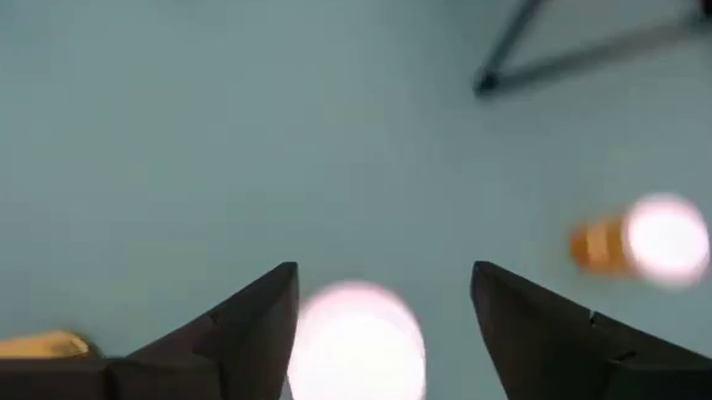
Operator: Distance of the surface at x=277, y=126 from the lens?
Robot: 305 millimeters
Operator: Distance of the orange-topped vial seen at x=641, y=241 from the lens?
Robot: 227 millimeters
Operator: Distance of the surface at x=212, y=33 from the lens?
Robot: 314 millimeters
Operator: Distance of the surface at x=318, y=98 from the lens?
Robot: 310 millimeters
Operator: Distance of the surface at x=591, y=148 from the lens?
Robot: 316 millimeters
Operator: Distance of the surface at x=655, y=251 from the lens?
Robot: 224 millimeters
